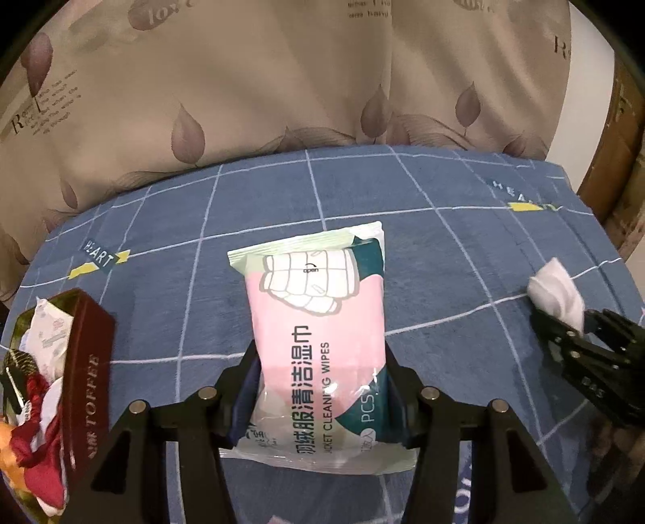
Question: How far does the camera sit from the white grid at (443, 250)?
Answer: 20.6 centimeters

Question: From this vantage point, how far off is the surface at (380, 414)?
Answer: 8.2 centimeters

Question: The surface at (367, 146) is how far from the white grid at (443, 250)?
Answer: 21.1 centimeters

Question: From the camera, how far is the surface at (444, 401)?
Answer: 6.9 centimeters

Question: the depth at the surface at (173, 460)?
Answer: 10.5 centimeters

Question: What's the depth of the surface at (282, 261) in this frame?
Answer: 11.5 centimeters

